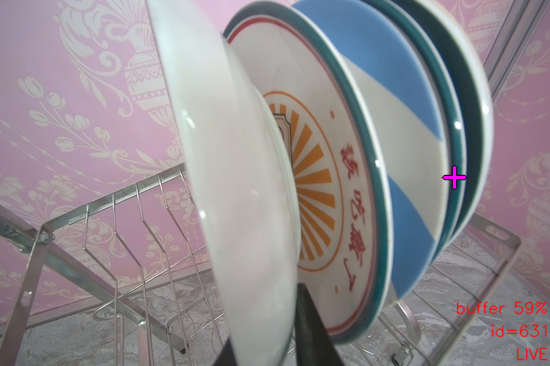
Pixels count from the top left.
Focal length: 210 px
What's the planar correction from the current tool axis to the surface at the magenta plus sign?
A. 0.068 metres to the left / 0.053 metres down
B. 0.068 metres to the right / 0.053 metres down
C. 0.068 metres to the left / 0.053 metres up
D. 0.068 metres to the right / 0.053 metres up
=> D.
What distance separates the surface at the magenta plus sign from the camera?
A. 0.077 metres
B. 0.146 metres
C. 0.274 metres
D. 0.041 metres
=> A.
